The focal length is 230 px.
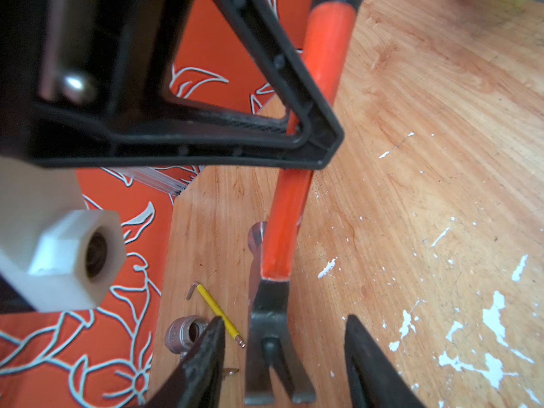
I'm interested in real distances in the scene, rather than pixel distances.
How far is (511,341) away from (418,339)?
2.25 inches

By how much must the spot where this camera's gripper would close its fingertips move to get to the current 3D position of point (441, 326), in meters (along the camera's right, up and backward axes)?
(0.127, -0.042, -0.078)

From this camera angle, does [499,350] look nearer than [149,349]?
Yes

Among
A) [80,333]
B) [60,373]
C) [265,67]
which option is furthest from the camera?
[80,333]

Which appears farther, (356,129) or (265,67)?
(356,129)

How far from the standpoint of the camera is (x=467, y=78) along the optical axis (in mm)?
221

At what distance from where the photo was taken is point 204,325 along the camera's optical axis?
0.365m

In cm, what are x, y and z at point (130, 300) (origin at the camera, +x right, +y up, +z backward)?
(-28.9, -18.5, -49.3)

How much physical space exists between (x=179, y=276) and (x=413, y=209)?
1.506 ft

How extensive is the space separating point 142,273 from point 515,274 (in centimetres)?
61.0

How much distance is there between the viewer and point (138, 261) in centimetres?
54.6

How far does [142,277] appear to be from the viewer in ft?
1.750

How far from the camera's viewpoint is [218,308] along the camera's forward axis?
36.5 cm

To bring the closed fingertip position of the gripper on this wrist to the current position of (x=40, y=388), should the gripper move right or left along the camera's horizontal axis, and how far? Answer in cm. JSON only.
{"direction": "left", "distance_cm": 34.0}

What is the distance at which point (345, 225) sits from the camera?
0.263 meters

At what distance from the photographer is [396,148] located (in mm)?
252

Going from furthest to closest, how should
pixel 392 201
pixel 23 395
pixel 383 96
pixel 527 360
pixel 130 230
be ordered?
pixel 130 230, pixel 23 395, pixel 383 96, pixel 392 201, pixel 527 360

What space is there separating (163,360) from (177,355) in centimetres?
4.7

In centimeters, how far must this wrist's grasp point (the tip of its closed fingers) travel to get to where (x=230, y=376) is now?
27.3

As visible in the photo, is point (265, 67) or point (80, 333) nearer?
point (265, 67)

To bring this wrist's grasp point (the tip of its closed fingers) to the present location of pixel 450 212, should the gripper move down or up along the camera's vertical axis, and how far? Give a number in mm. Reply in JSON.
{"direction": "up", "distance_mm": 41}

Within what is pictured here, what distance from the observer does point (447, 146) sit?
0.701ft

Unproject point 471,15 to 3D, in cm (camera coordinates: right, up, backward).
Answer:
(22.6, 20.0, -24.0)

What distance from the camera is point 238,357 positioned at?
30.9 centimetres

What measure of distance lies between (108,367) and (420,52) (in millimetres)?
660

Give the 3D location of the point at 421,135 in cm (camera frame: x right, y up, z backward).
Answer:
(16.1, 6.9, -23.6)

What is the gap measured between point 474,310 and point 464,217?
6.9 cm
